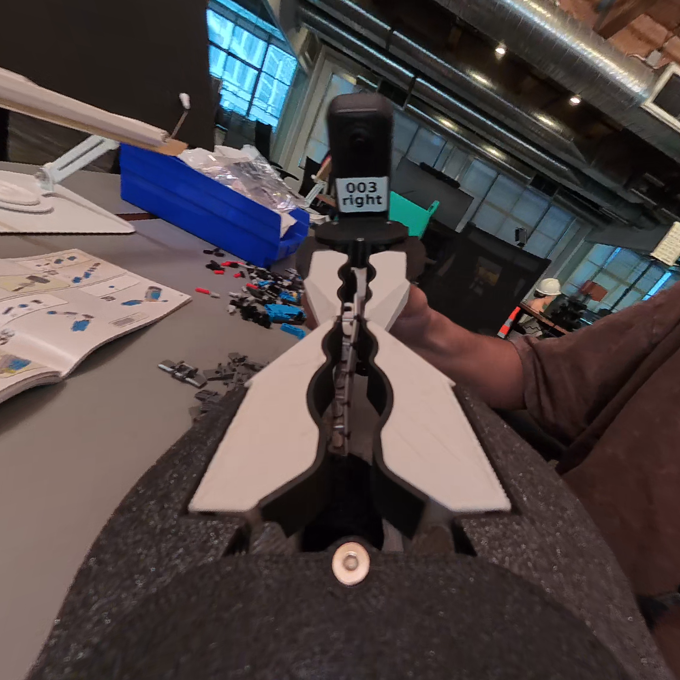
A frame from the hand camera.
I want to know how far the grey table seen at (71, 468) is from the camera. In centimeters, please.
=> I'd say 18.0 centimeters.
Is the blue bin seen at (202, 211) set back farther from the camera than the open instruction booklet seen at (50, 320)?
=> yes
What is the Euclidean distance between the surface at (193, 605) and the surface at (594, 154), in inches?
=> Roughly 245.9 inches.
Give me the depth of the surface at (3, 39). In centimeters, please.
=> The depth is 28.6 centimeters.
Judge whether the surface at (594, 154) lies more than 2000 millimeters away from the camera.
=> yes
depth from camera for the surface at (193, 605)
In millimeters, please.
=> Roughly 46 millimeters from the viewpoint.
